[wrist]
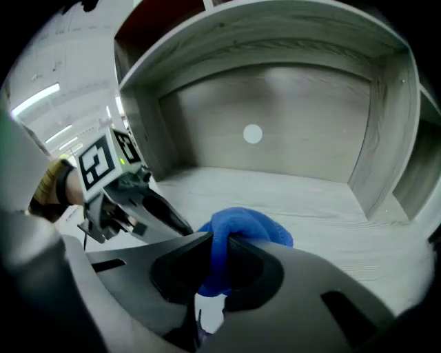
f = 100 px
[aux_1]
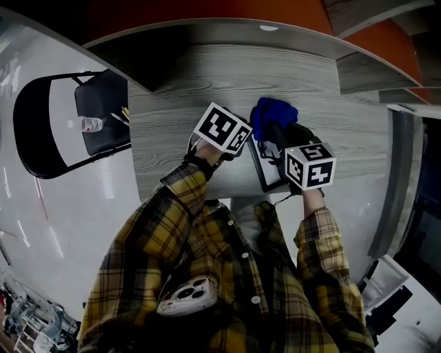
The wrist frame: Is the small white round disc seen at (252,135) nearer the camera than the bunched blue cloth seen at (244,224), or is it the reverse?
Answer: The bunched blue cloth.
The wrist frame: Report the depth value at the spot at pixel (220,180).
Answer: 294 millimeters.
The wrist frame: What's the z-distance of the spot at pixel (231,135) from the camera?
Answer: 278 millimeters.
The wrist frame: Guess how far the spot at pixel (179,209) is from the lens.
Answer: 224 millimeters.
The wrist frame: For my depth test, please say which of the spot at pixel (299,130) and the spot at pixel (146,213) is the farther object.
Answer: The spot at pixel (299,130).
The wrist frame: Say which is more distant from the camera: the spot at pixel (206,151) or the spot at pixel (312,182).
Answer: The spot at pixel (206,151).
